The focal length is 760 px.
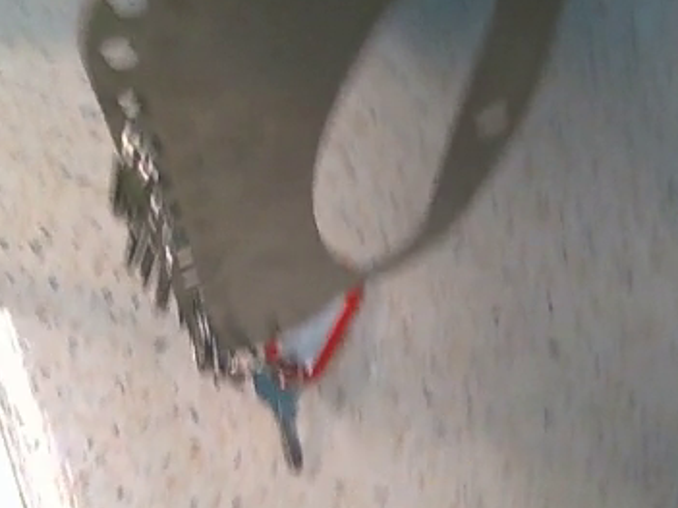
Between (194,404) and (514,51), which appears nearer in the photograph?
(194,404)

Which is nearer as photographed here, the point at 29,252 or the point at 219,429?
the point at 219,429

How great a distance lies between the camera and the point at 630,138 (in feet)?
0.940

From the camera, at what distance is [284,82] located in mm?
109

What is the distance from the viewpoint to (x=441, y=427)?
25.3 centimetres

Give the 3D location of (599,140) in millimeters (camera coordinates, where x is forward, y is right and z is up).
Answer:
(287, 97, 42)

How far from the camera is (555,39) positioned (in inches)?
11.91

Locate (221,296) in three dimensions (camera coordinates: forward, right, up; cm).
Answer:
(15.1, -2.4, -0.9)

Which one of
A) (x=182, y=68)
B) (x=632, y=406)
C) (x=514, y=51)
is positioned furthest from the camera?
(x=514, y=51)

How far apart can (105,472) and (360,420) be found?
8.9cm

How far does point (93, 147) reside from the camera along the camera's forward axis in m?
0.294

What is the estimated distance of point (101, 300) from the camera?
27.3 cm

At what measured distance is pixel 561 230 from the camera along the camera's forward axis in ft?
0.903

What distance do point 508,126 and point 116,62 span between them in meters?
0.216

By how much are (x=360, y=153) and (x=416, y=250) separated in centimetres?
4.4

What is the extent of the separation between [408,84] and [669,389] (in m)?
0.147

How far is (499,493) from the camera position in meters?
0.245

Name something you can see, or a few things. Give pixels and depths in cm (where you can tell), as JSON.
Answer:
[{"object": "keyring", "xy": [277, 391]}, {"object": "red-tagged key", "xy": [313, 342], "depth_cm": 26.4}]
